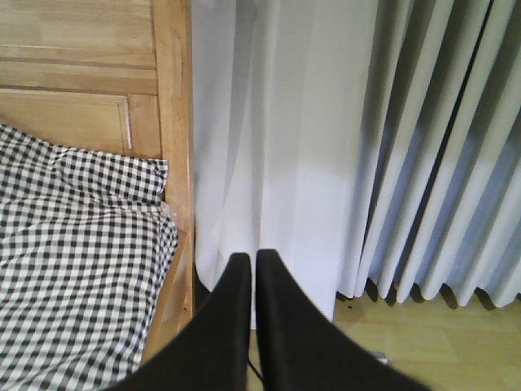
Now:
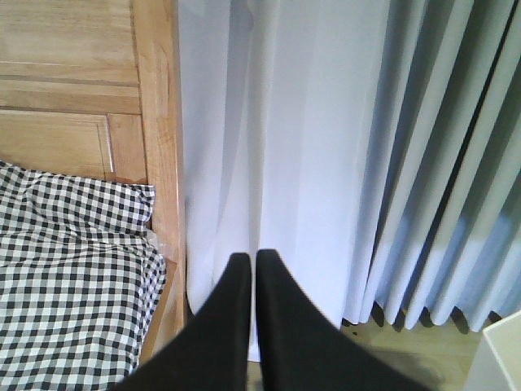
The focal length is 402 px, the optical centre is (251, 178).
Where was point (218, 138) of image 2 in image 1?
[225, 119]
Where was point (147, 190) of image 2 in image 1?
[161, 164]
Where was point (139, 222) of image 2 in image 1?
[154, 193]
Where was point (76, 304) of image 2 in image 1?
[102, 255]
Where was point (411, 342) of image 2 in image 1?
[402, 315]
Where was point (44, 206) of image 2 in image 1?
[71, 176]
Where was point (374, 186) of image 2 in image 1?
[366, 166]
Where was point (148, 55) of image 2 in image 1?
[165, 42]
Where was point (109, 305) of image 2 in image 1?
[130, 257]
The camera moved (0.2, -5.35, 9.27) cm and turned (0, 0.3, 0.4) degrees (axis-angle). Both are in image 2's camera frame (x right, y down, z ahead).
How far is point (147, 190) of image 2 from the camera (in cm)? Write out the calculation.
In image 1: (161, 164)
Lens distortion: small
Corrected for the turn = (161, 164) rotated by (0, -0.3, -0.4) degrees = (159, 165)
Shift in y = 165 − 190 = -25 px
Pixels from centre = 165 − 178 = -13 px
Depth = (focal length × move down − pixels from centre × move ahead) / shift = (402 × (-5.35) − (-13) × 9.27) / (-25) = (-2150.7 − (-120.51)) / (-25) = -2030.19 / (-25) = 81.2 cm
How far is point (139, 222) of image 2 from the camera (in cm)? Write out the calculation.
In image 1: (154, 193)
Lens distortion: small
Corrected for the turn = (154, 193) rotated by (0, -0.3, -0.4) degrees = (152, 194)
Shift in y = 194 − 222 = -28 px
Pixels from centre = 194 − 178 = 16 px
Depth = (focal length × move down − pixels from centre × move ahead) / shift = (402 × (-5.35) − 16 × 9.27) / (-28) = (-2150.7 − 148.32) / (-28) = -2299.02 / (-28) = 82.1 cm
